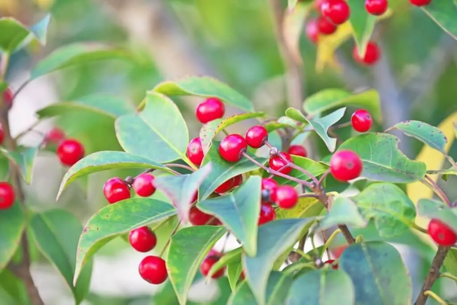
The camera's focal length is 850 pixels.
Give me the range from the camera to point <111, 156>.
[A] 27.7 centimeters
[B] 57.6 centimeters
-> A
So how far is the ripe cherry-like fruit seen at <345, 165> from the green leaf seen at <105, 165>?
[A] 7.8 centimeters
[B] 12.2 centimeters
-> A
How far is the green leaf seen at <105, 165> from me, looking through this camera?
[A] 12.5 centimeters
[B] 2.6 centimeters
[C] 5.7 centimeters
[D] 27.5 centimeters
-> D
